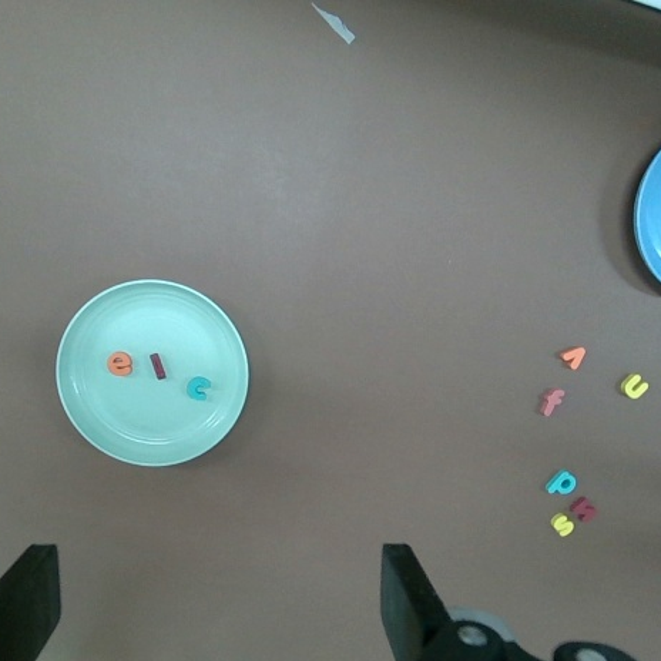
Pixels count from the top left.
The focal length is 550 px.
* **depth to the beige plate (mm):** beige plate not visible
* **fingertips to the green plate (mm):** 448
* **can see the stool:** no
